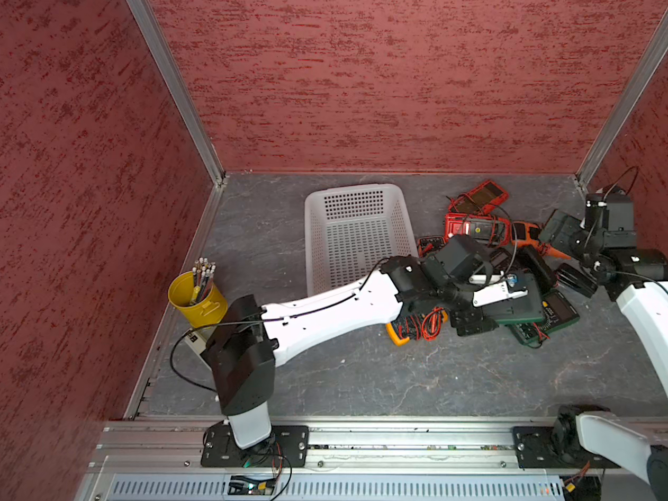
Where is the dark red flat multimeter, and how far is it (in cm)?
(481, 199), 113.2 cm
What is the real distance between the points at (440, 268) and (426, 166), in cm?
71.3
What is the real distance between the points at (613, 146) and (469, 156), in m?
0.416
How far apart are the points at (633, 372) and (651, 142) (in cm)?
56.0
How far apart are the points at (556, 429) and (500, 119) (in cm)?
78.3
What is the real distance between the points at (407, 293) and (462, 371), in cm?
43.3
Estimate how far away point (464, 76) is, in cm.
99.8
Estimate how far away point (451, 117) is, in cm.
109.7
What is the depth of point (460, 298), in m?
0.633
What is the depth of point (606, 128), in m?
1.108
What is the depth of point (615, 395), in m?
0.835
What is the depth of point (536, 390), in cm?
83.3
